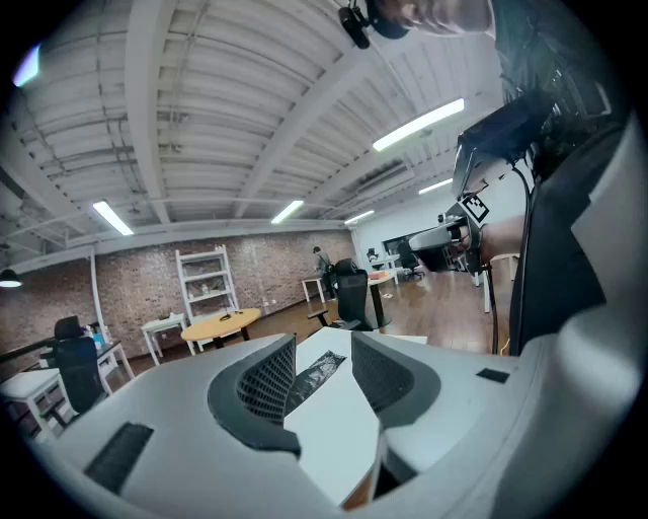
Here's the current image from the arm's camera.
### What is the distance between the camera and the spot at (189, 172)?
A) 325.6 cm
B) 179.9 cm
B

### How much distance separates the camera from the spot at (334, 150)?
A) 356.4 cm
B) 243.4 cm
B

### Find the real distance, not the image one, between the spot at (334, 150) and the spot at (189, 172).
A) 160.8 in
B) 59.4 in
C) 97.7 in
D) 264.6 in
C

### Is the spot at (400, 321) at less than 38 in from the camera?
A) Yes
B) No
B

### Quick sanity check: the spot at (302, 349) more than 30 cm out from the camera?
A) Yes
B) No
A

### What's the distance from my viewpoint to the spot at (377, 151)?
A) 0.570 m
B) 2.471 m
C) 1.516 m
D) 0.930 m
B

